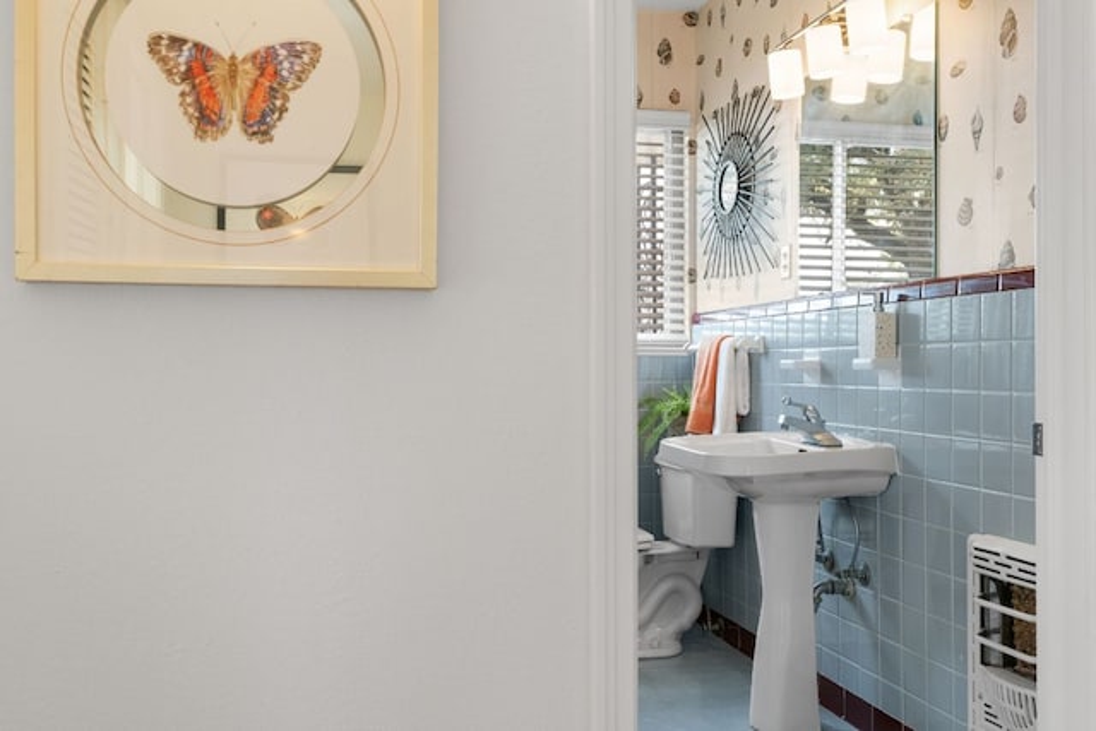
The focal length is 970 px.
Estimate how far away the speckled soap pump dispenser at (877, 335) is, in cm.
275.0
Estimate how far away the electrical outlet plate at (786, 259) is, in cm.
348.8
